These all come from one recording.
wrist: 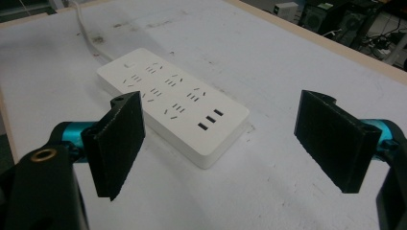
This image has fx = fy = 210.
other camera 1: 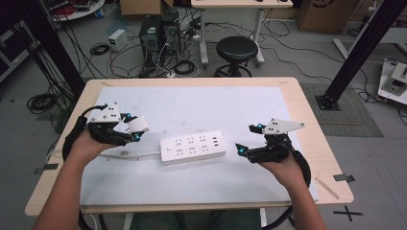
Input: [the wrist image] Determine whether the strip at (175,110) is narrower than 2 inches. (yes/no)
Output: No.
